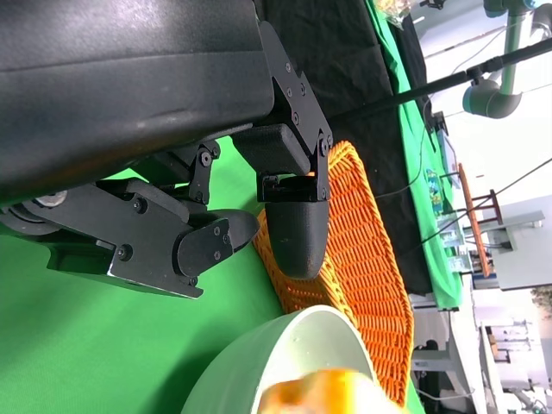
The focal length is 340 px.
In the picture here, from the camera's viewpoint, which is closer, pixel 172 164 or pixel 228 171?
pixel 172 164

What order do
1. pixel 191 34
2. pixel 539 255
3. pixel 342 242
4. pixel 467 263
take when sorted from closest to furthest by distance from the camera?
pixel 191 34 → pixel 342 242 → pixel 467 263 → pixel 539 255

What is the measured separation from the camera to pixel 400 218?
93.2 centimetres

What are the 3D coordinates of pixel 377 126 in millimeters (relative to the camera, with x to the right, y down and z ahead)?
(234, -201, 840)

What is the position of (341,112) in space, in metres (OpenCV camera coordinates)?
(0.148, -0.238, 0.854)

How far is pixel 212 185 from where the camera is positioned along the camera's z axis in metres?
0.309

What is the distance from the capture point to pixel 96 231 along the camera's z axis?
7.5 cm

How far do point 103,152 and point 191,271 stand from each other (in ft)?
0.171

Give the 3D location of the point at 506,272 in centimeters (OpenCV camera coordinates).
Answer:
(83.2, 23.9, 125.0)

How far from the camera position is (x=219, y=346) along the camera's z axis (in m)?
0.279

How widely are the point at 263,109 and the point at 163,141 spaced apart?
0.106 feet

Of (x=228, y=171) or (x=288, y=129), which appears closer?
(x=288, y=129)

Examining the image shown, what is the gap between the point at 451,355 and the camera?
117.1 cm

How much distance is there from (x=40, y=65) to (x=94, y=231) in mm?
37

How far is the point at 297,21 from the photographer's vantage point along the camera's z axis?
0.772 m

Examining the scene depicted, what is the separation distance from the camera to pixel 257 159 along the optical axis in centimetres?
12.5

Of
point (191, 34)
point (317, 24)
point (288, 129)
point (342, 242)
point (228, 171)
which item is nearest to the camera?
point (191, 34)

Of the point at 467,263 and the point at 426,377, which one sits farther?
the point at 426,377

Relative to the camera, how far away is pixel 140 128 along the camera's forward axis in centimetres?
6.1

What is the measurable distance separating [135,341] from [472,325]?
1621 mm

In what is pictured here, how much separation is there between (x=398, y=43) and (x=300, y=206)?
0.969 metres

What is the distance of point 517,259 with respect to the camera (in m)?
1.252

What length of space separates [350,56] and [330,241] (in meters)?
0.510
